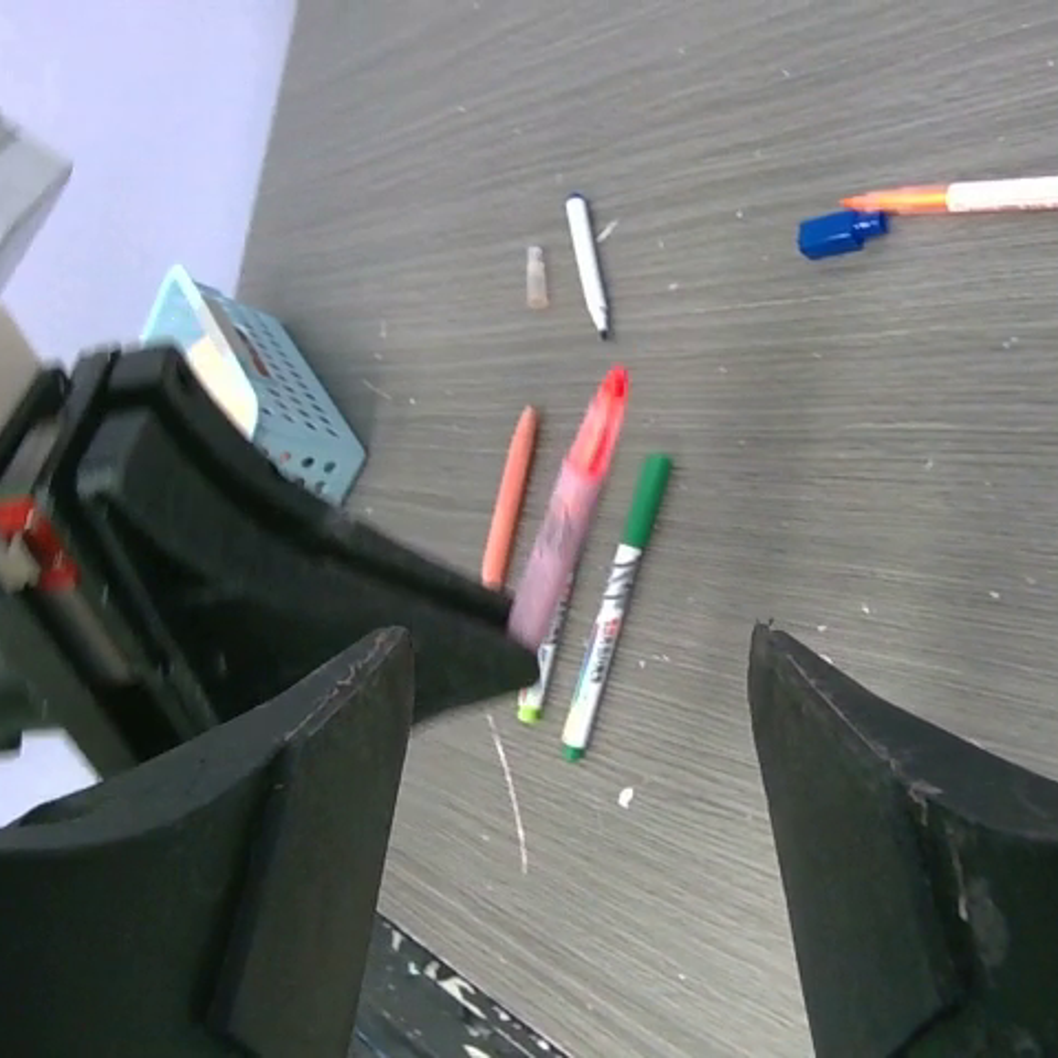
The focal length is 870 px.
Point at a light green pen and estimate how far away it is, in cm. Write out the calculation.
Pixel: (653, 479)
Edges: (567, 759), (660, 455)
Size in the image = sqrt((660 - 567)^2 + (759 - 455)^2) = 318 px
Actual size: about 14.1 cm
Depth = focal length * actual size / size in the image = 870 * 14.1 / 318 = 38.6 cm
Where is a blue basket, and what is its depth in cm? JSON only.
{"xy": [305, 435], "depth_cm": 51.0}
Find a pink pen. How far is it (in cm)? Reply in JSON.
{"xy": [556, 552], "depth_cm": 21.4}
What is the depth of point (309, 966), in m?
0.096
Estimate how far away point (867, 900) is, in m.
0.087
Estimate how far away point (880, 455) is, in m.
0.317
